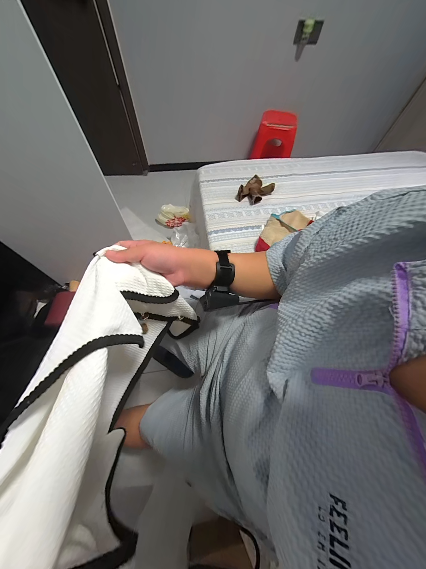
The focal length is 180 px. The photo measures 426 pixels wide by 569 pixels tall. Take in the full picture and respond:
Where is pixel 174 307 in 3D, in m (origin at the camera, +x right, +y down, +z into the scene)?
(-0.068, 0.041, 0.322)

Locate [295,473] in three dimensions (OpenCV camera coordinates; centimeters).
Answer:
(7.2, 16.5, 15.9)

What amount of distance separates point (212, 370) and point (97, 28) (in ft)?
6.929

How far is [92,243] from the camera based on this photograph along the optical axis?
33.26 inches

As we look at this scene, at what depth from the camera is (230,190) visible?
0.939m

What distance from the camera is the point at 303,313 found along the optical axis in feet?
0.680

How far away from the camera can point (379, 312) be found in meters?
0.164

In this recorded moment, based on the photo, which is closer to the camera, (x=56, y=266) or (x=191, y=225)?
(x=56, y=266)

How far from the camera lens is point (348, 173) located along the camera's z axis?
1117 mm

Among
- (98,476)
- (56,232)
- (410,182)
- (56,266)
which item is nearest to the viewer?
(98,476)

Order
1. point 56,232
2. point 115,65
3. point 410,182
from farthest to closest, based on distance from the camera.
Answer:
point 115,65 > point 410,182 > point 56,232

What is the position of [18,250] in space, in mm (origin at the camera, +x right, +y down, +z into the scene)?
(-768, -133, 721)

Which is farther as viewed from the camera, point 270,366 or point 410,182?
point 410,182

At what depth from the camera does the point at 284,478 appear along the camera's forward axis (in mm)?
159

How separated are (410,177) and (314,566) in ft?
5.784

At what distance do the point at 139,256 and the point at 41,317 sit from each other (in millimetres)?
1107

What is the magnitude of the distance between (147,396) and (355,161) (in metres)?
1.840

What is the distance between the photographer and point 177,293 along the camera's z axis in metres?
0.303

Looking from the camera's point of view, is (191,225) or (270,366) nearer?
(270,366)

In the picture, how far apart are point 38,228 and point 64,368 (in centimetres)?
78.5

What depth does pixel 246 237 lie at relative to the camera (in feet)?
2.523

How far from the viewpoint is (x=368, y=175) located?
1133 millimetres

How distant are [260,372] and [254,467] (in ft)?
0.324
